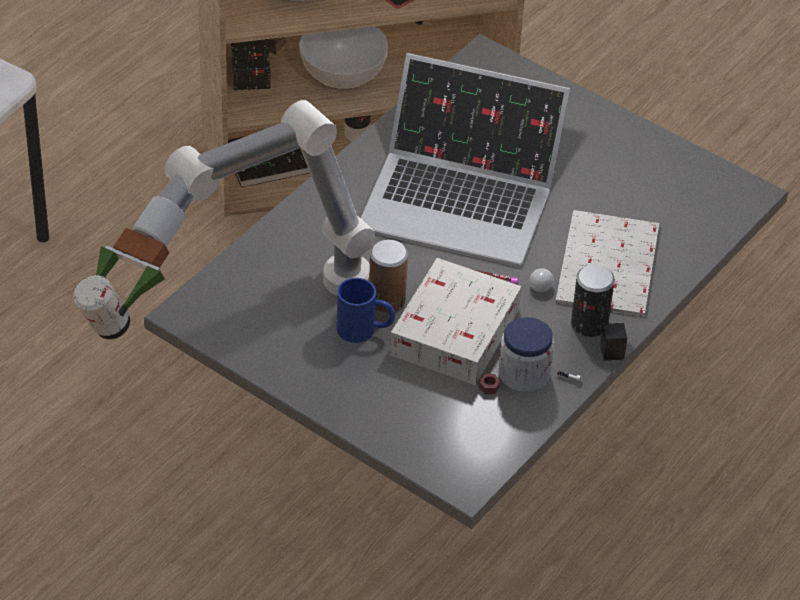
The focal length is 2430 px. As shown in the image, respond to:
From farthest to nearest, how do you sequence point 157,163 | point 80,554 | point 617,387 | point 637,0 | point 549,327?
1. point 637,0
2. point 157,163
3. point 617,387
4. point 80,554
5. point 549,327

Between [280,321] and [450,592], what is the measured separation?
0.798 m

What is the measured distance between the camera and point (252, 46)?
5.369 metres

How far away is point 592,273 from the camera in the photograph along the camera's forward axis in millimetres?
4186

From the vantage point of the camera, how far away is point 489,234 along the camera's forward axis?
440.0 centimetres

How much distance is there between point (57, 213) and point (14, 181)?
0.481 ft

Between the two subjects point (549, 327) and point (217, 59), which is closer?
point (549, 327)

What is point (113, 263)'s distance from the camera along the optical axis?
395.5cm

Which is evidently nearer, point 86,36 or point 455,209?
point 455,209

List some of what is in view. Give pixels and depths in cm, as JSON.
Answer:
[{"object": "mug", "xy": [359, 310], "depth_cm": 416.2}, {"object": "can", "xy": [389, 273], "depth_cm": 419.7}]

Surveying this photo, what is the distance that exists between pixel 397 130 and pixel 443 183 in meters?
0.138

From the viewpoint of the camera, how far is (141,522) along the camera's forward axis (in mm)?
4849

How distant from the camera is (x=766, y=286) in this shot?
5365mm

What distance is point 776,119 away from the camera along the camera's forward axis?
5.748 meters

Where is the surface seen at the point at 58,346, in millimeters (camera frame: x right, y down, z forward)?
(-726, 99, 5169)

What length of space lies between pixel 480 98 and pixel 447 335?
540 mm

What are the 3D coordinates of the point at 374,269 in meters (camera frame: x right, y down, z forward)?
(-0.044, -0.053, 4.206)

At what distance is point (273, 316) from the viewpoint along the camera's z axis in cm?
425.7
